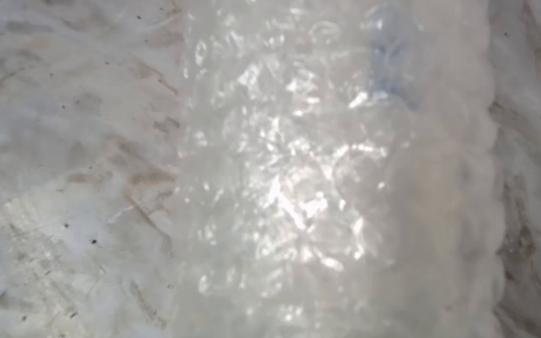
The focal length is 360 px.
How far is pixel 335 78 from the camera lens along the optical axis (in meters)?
0.07

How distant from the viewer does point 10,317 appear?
0.13 metres

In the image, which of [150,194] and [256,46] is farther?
[150,194]

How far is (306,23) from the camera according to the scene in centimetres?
6.9

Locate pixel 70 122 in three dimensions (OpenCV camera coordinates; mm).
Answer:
(-68, -15, 138)

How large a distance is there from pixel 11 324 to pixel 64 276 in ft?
0.07

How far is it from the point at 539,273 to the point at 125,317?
16.3cm

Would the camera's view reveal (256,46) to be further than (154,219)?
No

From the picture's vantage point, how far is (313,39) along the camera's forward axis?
68 mm

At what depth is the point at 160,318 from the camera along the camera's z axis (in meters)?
0.13

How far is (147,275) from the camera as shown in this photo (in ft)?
0.43

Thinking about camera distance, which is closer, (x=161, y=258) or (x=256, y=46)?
(x=256, y=46)

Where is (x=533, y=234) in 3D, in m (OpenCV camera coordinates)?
(0.113, 0.026, 0.139)

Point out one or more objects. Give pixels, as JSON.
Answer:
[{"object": "wine bottle", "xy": [388, 58]}, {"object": "bubble wrap", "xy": [327, 175]}]

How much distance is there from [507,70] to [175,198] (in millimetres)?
147

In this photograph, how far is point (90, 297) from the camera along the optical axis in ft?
0.43

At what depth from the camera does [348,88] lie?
0.07m

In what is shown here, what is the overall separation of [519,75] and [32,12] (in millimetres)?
193
